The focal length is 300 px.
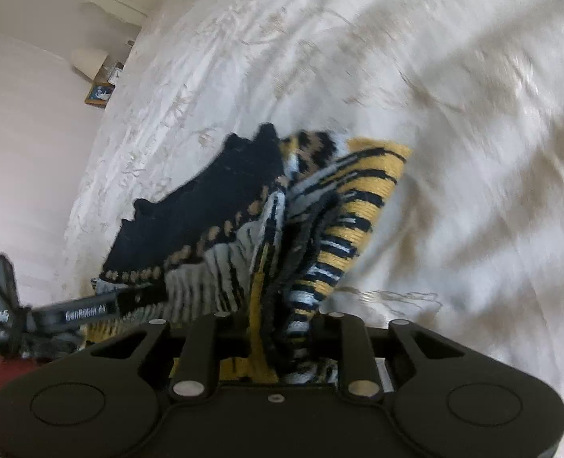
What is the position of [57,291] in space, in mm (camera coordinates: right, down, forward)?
(-608, 165, 617)

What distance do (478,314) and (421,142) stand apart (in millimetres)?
84

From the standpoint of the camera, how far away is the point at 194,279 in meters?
0.21

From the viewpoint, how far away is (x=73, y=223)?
0.68 meters

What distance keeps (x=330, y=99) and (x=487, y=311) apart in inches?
5.87

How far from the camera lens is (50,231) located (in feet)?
3.85

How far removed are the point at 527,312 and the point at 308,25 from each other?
25.7 centimetres

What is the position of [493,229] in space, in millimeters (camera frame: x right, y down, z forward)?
(86, 0, 98)

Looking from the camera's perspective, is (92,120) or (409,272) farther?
(92,120)

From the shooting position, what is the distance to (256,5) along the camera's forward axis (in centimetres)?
31.1

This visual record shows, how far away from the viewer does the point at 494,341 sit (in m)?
0.08

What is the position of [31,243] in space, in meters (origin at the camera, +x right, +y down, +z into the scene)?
(-1.241, 0.062, 1.072)

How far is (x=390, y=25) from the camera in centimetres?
15.2

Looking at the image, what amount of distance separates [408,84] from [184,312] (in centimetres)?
21.5

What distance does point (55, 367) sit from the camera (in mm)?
51

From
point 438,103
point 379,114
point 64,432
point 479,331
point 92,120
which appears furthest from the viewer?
point 92,120

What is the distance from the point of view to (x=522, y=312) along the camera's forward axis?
0.08m

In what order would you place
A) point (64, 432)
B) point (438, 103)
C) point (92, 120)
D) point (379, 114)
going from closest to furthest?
point (64, 432) < point (438, 103) < point (379, 114) < point (92, 120)

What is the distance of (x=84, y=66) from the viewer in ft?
4.08

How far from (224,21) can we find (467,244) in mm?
456

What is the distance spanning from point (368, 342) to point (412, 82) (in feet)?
0.44

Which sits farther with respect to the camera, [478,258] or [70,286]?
[70,286]

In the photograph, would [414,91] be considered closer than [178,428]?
No
